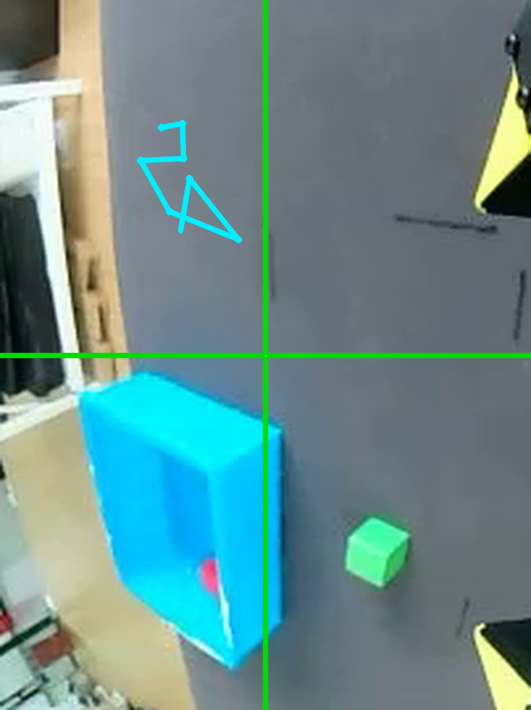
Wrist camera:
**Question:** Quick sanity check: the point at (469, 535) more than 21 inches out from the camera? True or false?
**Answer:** false

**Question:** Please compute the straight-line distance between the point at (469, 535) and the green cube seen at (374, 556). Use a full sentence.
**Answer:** The direct distance between the point at (469, 535) and the green cube seen at (374, 556) works out to 2.5 inches.

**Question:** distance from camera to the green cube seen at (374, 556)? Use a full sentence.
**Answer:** Seen from the camera, the green cube seen at (374, 556) lies at a depth of 13.4 inches.

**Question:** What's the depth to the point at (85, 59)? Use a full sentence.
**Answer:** The image puts the point at (85, 59) at a depth of 62.1 inches.

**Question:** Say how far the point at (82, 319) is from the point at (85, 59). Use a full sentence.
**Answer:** In the real scene, the point at (82, 319) and the point at (85, 59) are separated by 36.6 inches, point to point.

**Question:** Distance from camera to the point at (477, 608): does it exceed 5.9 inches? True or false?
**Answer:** true

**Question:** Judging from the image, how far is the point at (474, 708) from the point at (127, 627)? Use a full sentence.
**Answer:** In the real scene, the point at (474, 708) and the point at (127, 627) are separated by 119.4 inches, point to point.

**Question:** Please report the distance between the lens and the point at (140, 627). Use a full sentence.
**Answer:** The distance from the camera to the point at (140, 627) is 108.6 inches.

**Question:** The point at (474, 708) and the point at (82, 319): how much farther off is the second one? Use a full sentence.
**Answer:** From the camera, the point at (82, 319) is more distant than the point at (474, 708) by 63.5 inches.

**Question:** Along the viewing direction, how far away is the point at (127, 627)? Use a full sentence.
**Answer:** The distance from the camera to the point at (127, 627) comes out to 114.7 inches.

